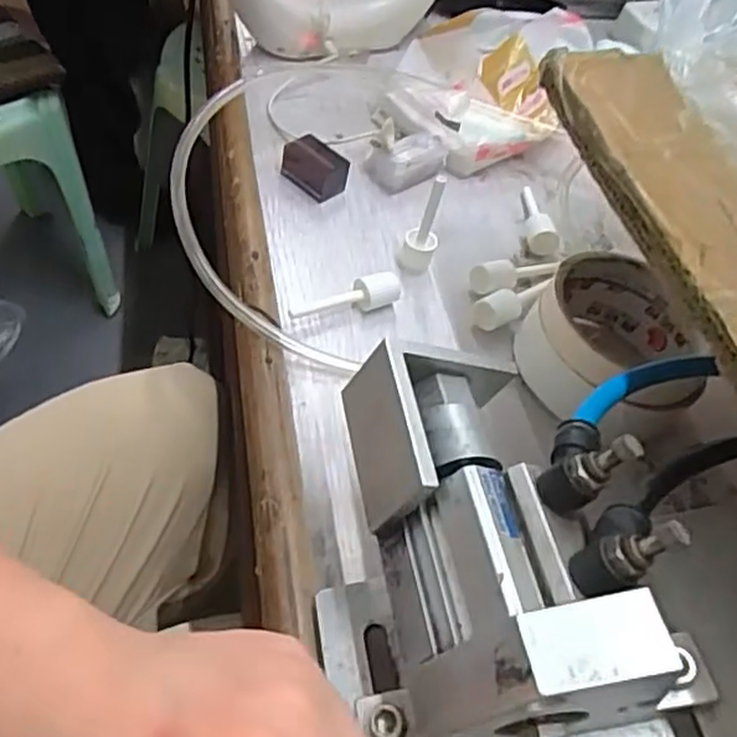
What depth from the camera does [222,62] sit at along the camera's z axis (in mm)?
524

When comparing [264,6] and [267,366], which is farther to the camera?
[264,6]

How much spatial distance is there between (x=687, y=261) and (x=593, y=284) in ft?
0.508

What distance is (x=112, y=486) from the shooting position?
37.2 cm

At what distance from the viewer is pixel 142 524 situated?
0.374 m

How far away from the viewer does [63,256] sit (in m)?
1.465

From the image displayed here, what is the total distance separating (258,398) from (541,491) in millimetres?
160

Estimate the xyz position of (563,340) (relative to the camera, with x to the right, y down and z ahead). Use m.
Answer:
(0.094, -0.015, 0.363)

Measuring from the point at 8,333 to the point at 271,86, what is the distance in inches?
18.21

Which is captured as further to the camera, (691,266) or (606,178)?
(606,178)

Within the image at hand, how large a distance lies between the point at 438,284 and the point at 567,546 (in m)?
0.229

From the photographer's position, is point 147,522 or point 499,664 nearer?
point 499,664

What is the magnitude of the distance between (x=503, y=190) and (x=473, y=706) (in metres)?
0.361

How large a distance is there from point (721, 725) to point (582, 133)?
21.7 cm

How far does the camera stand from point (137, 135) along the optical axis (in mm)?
1320

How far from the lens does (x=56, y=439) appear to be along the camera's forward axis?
38.3 cm

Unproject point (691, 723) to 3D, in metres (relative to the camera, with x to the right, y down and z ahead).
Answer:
(0.100, 0.110, 0.246)

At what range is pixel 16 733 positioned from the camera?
0.559ft

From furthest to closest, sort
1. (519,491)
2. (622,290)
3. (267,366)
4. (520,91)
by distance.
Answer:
(520,91)
(622,290)
(267,366)
(519,491)

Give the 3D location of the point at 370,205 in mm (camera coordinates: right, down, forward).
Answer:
(0, -107, 462)

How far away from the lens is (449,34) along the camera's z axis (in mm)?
503

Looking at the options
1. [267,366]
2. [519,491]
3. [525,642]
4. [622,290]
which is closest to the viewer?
[525,642]

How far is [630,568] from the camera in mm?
207
